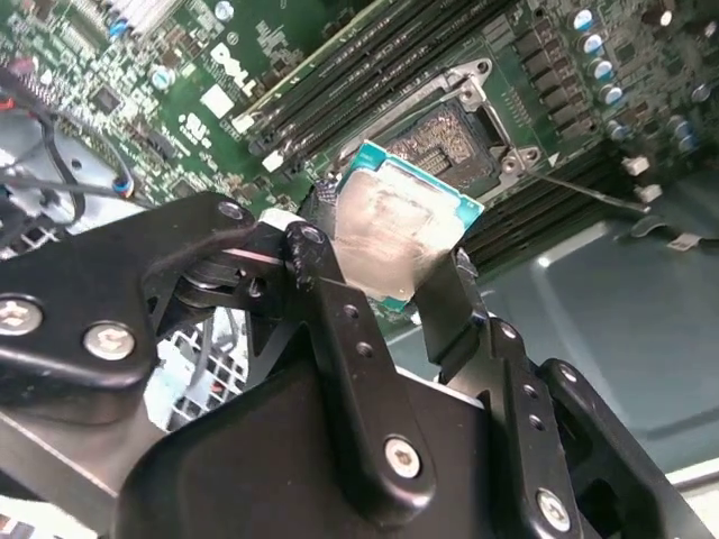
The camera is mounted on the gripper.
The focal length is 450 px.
Q: What's the camera's distance to the cpu at (404, 219)?
A: 142mm
Q: Give me the range from the camera to the spot at (143, 119).
A: 232mm
Q: Seen from the camera, which is farther off, the spot at (52, 262) or the spot at (361, 80)?
A: the spot at (361, 80)
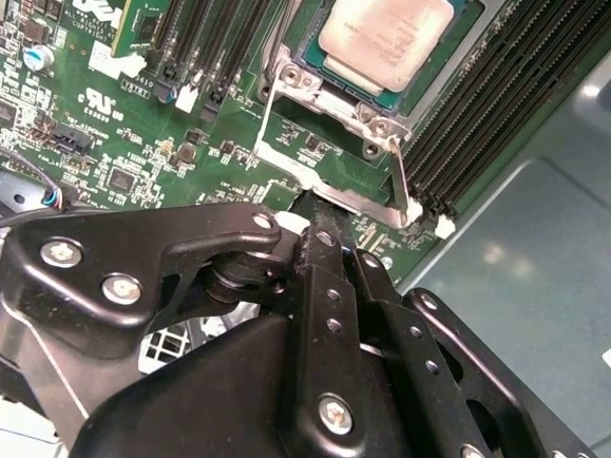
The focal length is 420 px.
Q: What's the camera's distance to the dull silver-beige cpu at (382, 32)?
A: 167mm
Q: Give me the range from the camera to the spot at (595, 381).
A: 133mm
Q: Seen from the camera, which is farther off, the spot at (122, 316) or the spot at (456, 350)?
A: the spot at (456, 350)
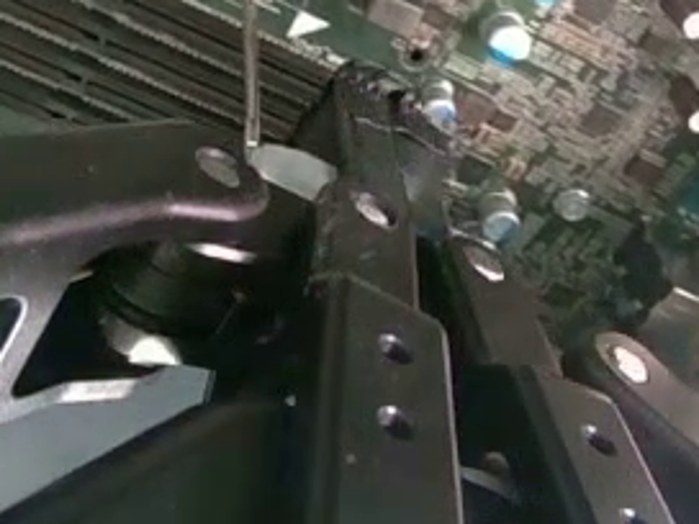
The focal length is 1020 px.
Q: What's the camera's distance to the spot at (381, 309)?
A: 97mm
Q: Give me the range from the camera to the thin lever at (253, 65).
A: 203mm
Q: Seen from the camera, which is farther off, the spot at (3, 44) or the spot at (337, 389)?
A: the spot at (3, 44)
